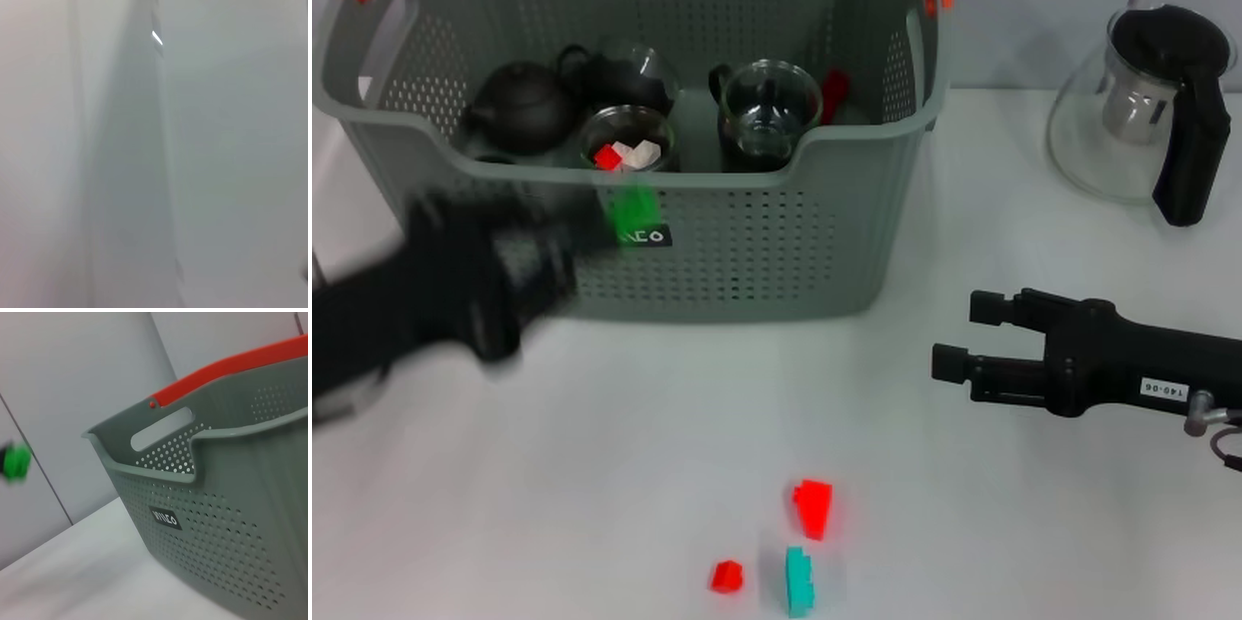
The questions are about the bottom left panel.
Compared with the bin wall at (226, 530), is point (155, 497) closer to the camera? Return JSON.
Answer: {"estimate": false}
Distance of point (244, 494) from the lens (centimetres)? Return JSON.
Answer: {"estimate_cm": 25.5}
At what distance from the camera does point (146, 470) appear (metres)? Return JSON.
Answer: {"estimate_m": 0.359}
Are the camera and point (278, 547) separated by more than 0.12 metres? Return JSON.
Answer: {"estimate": true}
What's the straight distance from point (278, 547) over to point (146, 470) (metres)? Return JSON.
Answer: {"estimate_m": 0.142}
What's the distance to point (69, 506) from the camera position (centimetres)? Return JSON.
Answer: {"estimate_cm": 80.5}
